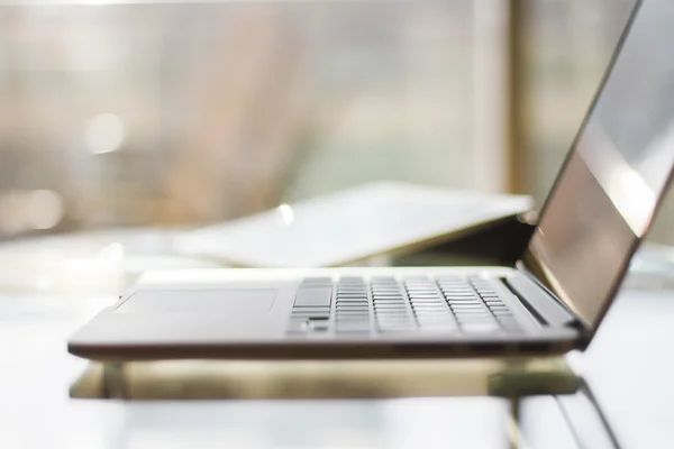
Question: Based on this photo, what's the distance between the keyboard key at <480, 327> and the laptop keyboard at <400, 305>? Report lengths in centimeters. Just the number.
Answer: 5.1

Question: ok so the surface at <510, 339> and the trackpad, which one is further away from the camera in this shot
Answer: trackpad

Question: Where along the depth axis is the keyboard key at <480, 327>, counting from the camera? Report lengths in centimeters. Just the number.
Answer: 44.7

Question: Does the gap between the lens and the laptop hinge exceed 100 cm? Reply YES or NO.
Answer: NO

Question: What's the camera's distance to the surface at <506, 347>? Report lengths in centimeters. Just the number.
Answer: 43.2

